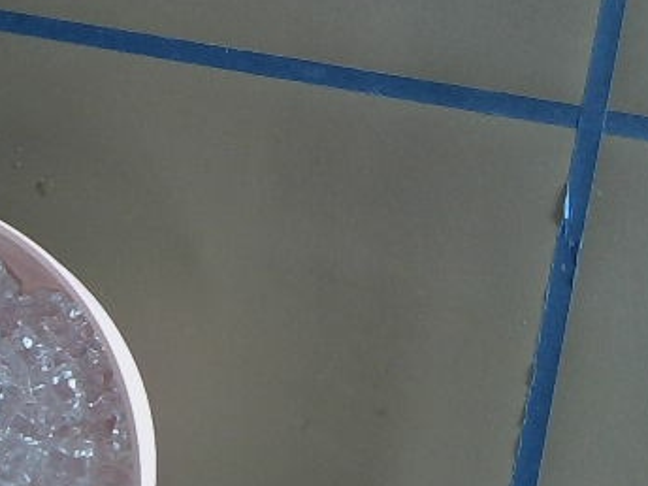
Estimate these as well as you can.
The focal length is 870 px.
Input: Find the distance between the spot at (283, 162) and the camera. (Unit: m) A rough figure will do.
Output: 0.39 meters
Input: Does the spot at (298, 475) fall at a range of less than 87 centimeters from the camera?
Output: Yes
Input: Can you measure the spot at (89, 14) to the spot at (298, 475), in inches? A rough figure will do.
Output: 9 inches
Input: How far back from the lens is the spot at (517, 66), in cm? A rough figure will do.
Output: 38 centimeters
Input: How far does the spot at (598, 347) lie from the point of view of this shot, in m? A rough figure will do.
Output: 0.36 meters
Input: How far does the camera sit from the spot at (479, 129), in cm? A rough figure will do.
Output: 38 centimeters
